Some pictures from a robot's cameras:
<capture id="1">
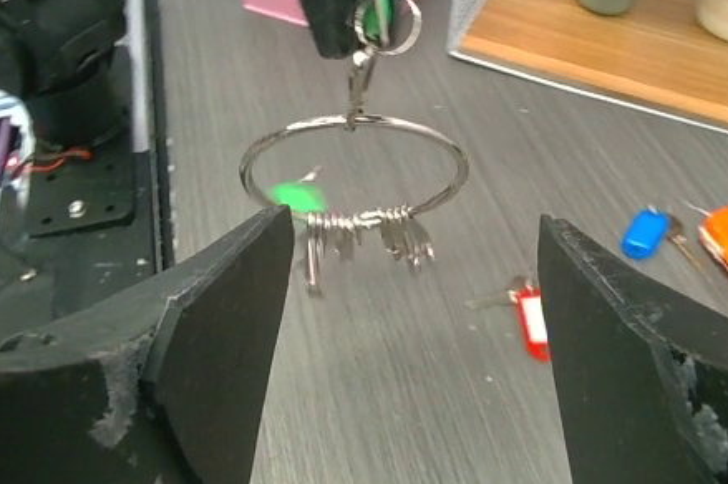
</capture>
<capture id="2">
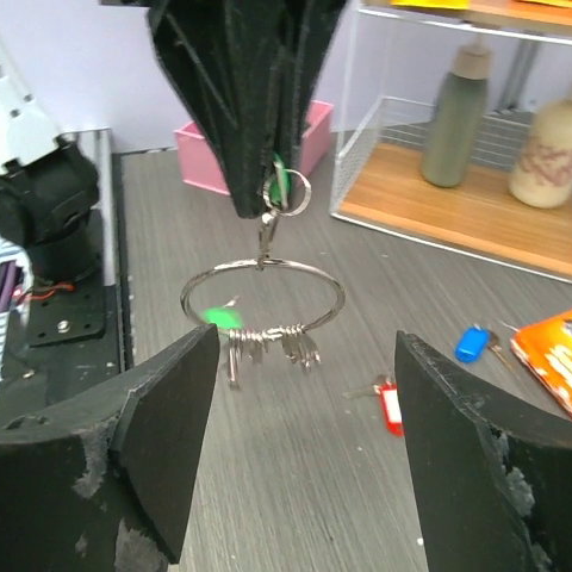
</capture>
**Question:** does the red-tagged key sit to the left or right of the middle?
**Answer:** Right

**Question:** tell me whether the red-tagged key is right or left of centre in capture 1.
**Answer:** Right

